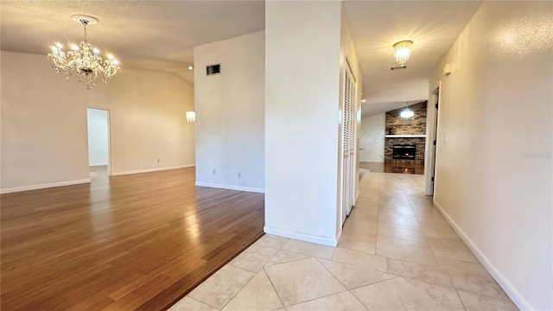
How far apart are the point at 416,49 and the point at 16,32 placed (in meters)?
6.62

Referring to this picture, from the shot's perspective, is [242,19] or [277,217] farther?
[242,19]

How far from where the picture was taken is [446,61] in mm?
3656

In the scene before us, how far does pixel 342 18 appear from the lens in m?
2.40

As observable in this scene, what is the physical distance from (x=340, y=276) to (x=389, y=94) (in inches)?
267

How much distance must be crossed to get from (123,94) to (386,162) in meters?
11.8

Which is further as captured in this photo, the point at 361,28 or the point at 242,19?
the point at 242,19

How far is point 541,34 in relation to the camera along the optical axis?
4.90 ft

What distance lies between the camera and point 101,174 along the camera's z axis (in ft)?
23.2

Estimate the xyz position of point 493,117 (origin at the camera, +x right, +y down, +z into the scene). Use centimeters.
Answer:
(193, -33, 204)

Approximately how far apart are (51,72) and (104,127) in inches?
211

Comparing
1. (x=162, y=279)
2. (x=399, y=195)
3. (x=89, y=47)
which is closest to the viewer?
(x=162, y=279)

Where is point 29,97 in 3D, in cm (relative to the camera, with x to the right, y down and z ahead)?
(-532, -126, 496)

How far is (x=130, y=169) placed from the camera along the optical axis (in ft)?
23.9

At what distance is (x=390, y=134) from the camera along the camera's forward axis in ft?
40.9

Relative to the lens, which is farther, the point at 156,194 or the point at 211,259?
the point at 156,194

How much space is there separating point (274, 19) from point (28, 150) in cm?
601

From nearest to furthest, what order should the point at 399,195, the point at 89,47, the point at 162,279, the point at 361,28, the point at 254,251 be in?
the point at 162,279
the point at 254,251
the point at 361,28
the point at 89,47
the point at 399,195

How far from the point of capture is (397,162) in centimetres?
1180

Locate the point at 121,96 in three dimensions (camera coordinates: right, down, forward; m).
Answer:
(-4.67, -1.78, 6.93)

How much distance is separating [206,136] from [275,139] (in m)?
3.34

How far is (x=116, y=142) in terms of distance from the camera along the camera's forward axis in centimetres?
687

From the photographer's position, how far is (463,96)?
282cm
